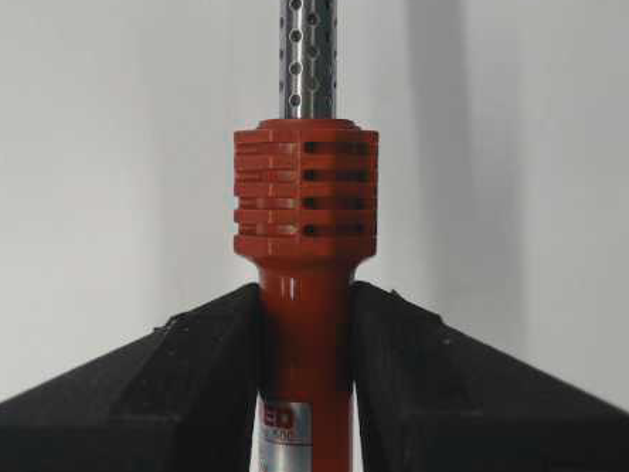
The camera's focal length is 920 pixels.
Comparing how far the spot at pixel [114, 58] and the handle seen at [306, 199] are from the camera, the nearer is the handle seen at [306, 199].
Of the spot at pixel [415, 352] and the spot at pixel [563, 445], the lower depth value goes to the spot at pixel [563, 445].
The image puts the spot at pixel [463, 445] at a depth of 8 cm.
